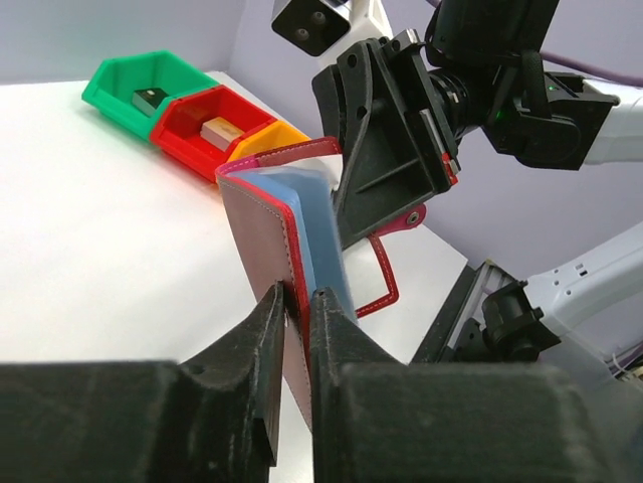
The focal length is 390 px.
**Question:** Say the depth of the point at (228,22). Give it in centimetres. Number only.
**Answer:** 85.4

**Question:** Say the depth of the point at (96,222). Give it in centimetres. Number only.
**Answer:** 47.5

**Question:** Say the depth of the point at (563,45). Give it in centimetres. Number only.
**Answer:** 62.3

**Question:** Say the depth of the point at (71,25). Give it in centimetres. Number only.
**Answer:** 60.5

